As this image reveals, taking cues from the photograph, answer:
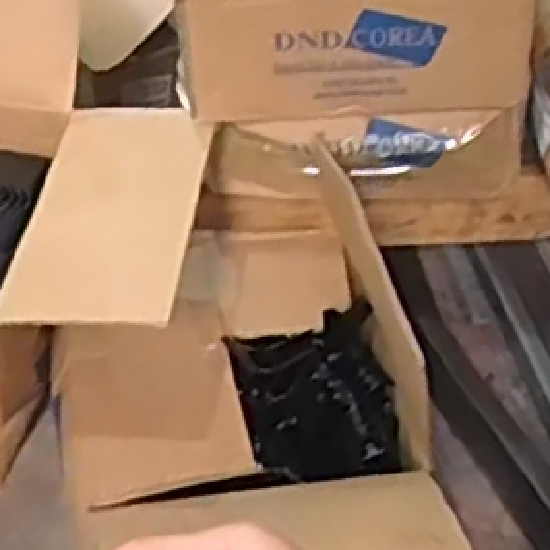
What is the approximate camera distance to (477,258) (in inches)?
47.41

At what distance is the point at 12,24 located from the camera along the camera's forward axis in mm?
994

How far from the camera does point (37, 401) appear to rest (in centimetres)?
103.0

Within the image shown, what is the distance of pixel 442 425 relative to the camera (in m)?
1.082

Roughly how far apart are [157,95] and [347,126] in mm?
447

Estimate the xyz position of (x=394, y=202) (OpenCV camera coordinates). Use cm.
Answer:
(12.4, -7.6, 112.5)

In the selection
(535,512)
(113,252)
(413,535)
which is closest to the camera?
(413,535)

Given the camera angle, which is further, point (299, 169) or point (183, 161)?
point (299, 169)

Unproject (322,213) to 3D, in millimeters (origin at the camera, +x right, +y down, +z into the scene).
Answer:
(48, -61, 1086)

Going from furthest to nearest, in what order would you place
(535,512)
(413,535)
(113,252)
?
(535,512)
(113,252)
(413,535)

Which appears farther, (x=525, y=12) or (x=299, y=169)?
(x=299, y=169)

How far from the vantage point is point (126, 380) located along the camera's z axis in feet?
3.127

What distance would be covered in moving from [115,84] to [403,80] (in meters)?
0.526

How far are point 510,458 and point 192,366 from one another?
1.029ft

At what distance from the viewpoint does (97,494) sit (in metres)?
0.873

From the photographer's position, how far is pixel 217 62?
3.108 ft

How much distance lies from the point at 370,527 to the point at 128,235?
0.299 meters

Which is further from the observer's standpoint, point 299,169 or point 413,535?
point 299,169

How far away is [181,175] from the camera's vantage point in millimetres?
926

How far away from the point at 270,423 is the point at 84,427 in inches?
6.12

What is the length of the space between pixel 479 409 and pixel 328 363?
0.163 m

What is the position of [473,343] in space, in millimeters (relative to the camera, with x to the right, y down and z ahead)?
(216, 75, 1172)

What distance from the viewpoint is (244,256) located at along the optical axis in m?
1.072
